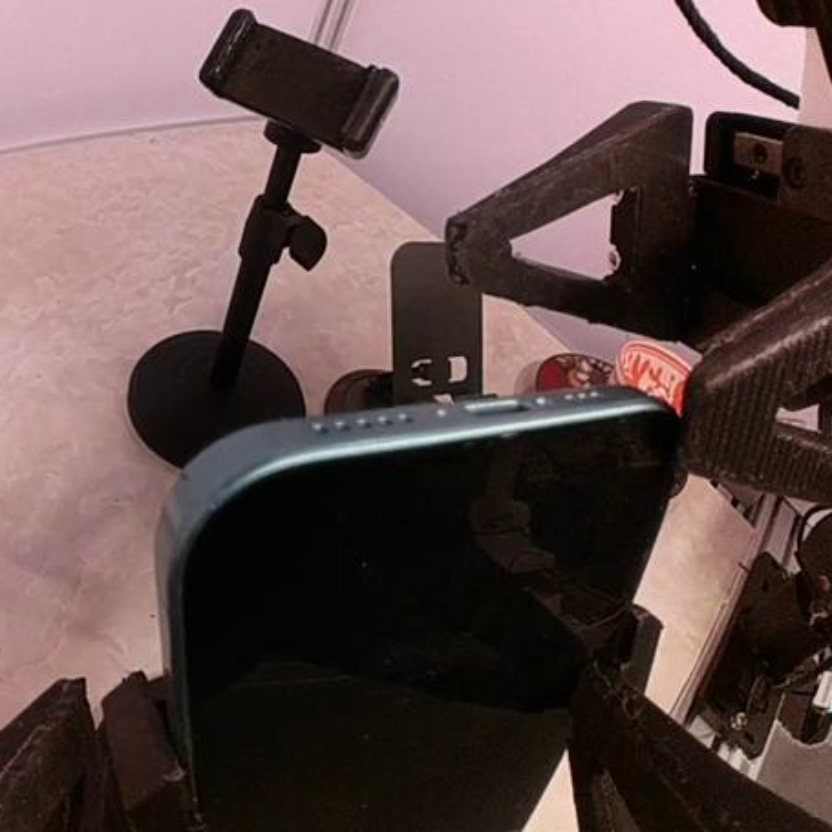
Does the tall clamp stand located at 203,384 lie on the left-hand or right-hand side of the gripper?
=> Left
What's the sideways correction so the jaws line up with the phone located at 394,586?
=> Right by 0.6 centimetres
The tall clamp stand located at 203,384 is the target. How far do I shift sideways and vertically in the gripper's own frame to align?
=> Left by 7.5 centimetres, down by 8.2 centimetres
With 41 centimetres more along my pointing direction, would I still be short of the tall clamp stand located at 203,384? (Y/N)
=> N
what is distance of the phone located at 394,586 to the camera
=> Around 7.0 centimetres
